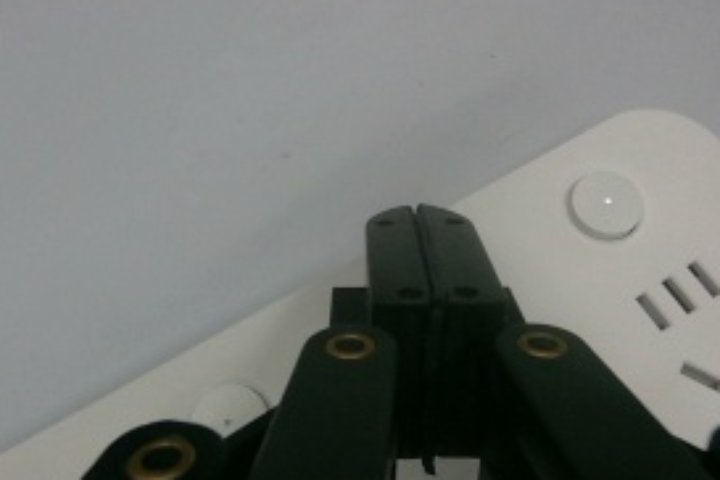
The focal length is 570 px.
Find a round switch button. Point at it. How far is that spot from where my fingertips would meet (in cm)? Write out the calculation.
Where the fingertips would meet: pixel (400, 260), depth ≈ 10.8 cm
Round switch button: pixel (605, 204), depth ≈ 11.6 cm
Ahead = object depth - fingertip depth = 11.6 - 10.8 = 0.8 cm
Right of the fingertips ≈ 4.2 cm
Down from the fingertips ≈ -1.2 cm
Distance = √(ahead² + right² + down²) = √(0.8² + 4.2² + (-1.2)²) = 4.4 cm
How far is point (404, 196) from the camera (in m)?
0.15
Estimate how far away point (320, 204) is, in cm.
15.6
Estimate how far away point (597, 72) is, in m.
0.17
